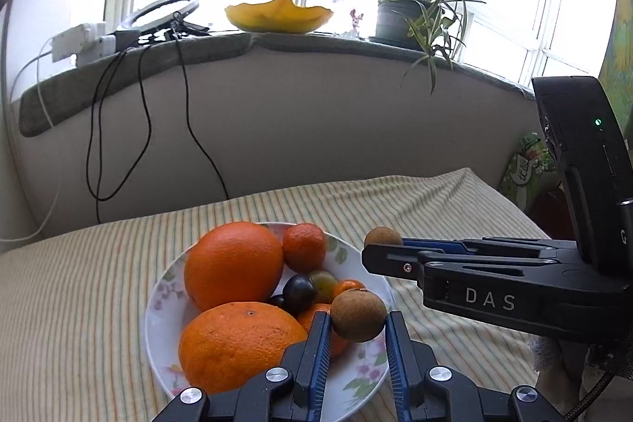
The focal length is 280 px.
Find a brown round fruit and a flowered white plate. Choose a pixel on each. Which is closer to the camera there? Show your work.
Brown round fruit: at (357, 311), depth ≈ 11.2 cm
Flowered white plate: at (357, 372), depth ≈ 16.5 cm
Depths: 11.2 < 16.5
Closer: brown round fruit
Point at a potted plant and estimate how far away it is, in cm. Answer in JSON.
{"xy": [416, 17], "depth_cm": 35.4}
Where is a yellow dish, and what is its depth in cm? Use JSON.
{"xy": [279, 15], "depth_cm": 30.4}
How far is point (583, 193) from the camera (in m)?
0.081
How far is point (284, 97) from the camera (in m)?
0.394
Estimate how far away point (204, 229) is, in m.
0.272
